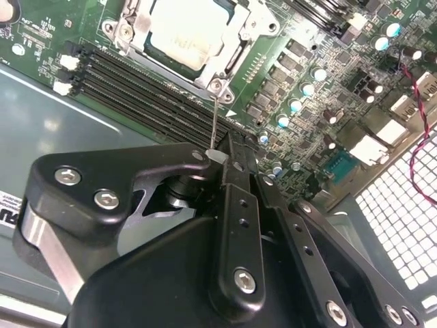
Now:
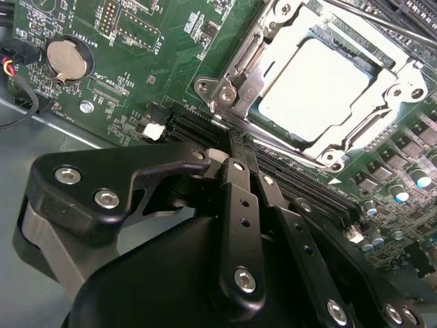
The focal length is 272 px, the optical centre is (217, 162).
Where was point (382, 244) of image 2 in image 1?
[285, 177]
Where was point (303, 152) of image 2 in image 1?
[195, 82]
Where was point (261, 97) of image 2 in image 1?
[151, 32]
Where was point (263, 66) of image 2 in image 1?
[148, 4]
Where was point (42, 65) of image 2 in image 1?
out of view
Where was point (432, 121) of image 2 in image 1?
[289, 51]
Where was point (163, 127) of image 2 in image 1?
[77, 59]
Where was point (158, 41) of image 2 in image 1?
out of view
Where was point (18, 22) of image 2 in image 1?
out of view
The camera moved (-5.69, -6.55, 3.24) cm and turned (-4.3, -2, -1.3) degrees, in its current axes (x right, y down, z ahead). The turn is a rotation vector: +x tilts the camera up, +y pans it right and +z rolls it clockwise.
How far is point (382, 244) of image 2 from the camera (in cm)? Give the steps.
Same point in image 1: (285, 177)
Lens distortion: small
Corrected for the turn = (285, 177) rotated by (4.3, 2, 1.3) degrees = (295, 158)
Parallax in x = 295 − 382 = -87 px
Pixels from centre = 295 − 217 = 78 px
Depth = (focal length × move right − pixels from centre × move ahead) / parallax = (272 × (-5.69) − 78 × 3.24) / (-87) = (-1547.68 − 252.72) / (-87) = -1800.4 / (-87) = 20.7 cm
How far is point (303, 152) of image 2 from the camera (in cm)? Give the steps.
Same point in image 1: (195, 82)
Lens distortion: small
Corrected for the turn = (195, 82) rotated by (4.3, 2, 1.3) degrees = (206, 59)
Parallax in x = 206 − 303 = -97 px
Pixels from centre = 206 − 217 = -11 px
Depth = (focal length × move right − pixels from centre × move ahead) / parallax = (272 × (-5.69) − (-11) × 3.24) / (-97) = (-1547.68 − (-35.64)) / (-97) = -1512.04 / (-97) = 15.6 cm
